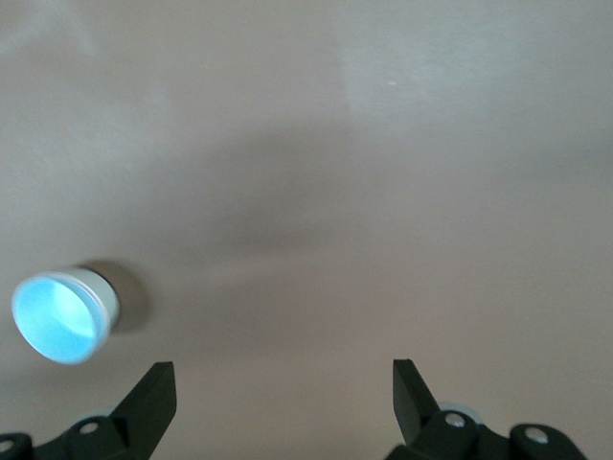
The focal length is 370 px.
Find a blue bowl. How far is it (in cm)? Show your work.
Location: (58, 316)
Opposite edges: (36, 275), (99, 348)
Span in pixels = sqrt((99 - 36)^2 + (348 - 275)^2) = 96 px
True span: about 12.5 cm
Depth = focal length * true span / span in pixels = 370 * 12.5 / 96 = 48.2 cm
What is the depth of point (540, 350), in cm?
49.7
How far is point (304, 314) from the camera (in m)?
0.520
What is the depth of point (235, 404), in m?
0.588
